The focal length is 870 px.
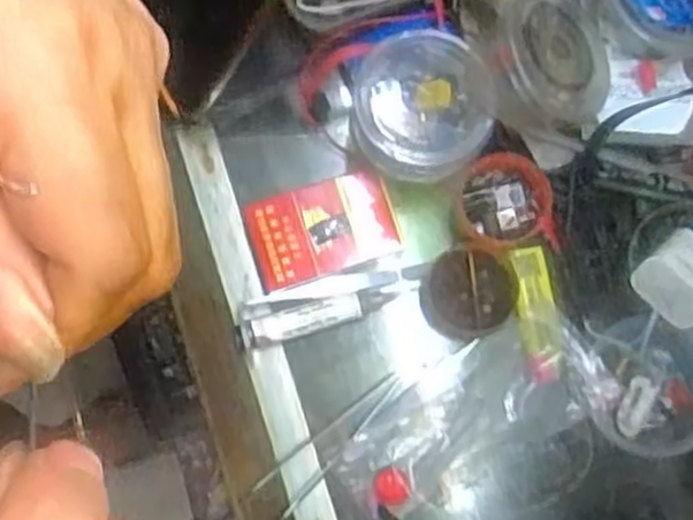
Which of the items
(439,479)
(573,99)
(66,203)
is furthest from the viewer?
(439,479)

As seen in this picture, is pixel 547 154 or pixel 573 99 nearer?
pixel 573 99

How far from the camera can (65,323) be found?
0.180 m

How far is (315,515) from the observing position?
53.5 cm

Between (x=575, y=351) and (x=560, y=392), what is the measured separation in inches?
1.01

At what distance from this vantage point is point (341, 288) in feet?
1.764

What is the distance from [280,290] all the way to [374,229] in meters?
0.068

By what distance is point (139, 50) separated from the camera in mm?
188

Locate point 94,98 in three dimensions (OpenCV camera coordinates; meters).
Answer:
(-0.051, -0.033, 0.174)

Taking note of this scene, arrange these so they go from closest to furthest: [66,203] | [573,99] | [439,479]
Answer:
1. [66,203]
2. [573,99]
3. [439,479]

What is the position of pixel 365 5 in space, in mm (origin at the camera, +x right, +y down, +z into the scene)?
(11, -153, 518)

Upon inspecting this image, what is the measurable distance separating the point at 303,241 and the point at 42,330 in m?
0.351

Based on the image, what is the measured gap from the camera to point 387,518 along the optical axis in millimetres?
521

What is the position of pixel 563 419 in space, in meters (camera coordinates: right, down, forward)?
(0.123, 0.090, 0.500)

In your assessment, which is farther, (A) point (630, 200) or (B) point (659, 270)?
(A) point (630, 200)

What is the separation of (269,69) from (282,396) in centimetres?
21.0

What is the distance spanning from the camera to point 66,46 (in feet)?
0.559

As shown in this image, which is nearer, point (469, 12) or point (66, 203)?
point (66, 203)

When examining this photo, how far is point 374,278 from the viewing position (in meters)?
0.541

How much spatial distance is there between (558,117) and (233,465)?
28.2cm

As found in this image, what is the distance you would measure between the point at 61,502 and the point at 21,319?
0.128ft

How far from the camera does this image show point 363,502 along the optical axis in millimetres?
523

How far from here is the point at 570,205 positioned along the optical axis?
0.535 metres
